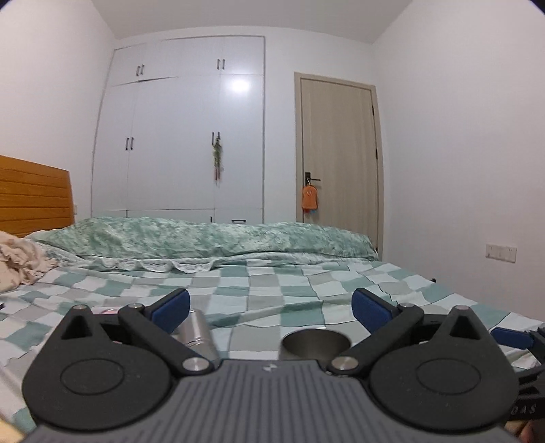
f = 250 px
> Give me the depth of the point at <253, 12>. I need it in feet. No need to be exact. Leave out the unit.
6
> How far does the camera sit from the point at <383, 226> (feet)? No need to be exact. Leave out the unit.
8
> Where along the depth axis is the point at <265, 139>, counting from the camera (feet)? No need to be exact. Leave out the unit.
7
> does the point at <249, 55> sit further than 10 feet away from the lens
nope
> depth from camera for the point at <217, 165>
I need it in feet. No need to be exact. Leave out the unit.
7
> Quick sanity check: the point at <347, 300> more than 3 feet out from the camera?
nope
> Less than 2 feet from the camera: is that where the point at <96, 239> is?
nope
